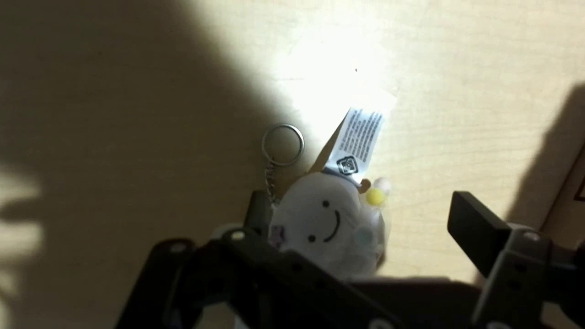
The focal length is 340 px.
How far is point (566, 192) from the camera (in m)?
0.252
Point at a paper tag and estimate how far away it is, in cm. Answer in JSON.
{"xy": [348, 162], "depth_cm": 20.9}
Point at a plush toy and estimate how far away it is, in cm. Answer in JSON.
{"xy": [327, 225], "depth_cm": 17.4}
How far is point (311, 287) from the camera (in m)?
0.084
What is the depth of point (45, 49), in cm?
19.5
